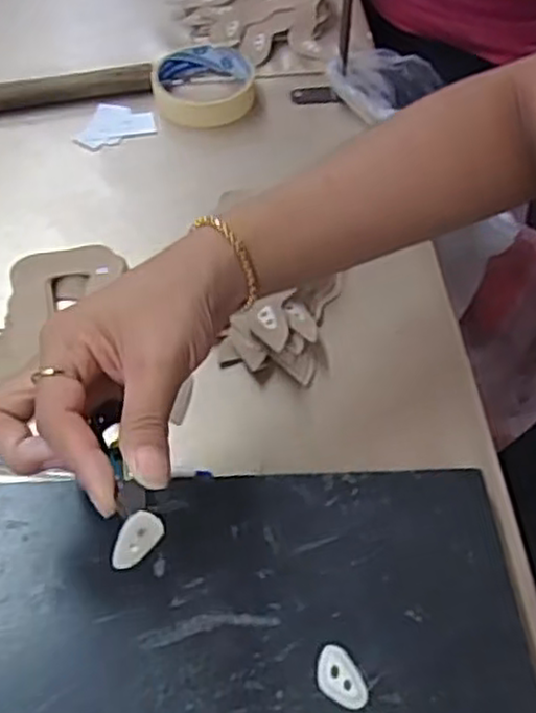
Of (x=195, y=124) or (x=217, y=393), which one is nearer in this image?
(x=217, y=393)

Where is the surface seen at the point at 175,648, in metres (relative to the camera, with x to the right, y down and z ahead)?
(-0.043, 0.129, 0.356)

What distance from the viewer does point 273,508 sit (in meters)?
0.395

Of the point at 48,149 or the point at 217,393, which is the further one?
the point at 48,149

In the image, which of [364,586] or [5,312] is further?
[5,312]

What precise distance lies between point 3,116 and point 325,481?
1.366 ft

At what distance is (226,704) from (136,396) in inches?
5.51

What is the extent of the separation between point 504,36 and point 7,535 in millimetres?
735

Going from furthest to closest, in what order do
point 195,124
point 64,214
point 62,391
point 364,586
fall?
1. point 195,124
2. point 64,214
3. point 364,586
4. point 62,391

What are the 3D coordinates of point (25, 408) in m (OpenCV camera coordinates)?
(-0.104, 0.021, 0.324)

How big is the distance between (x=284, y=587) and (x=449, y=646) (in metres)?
0.077

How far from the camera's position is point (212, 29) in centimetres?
66.2

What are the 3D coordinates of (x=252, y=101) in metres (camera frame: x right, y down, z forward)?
(-0.014, -0.211, 0.610)

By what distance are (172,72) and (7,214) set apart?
7.89 inches

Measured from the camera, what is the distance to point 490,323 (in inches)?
46.02

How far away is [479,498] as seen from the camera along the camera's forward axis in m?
0.401

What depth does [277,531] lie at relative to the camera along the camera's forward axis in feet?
1.276

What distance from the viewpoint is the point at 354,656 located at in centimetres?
35.8

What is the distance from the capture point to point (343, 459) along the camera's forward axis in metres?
0.436

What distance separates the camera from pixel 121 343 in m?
0.316

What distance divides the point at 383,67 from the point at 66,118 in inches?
10.88

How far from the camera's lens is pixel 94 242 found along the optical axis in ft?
1.730

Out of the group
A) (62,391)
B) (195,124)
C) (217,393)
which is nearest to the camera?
(62,391)
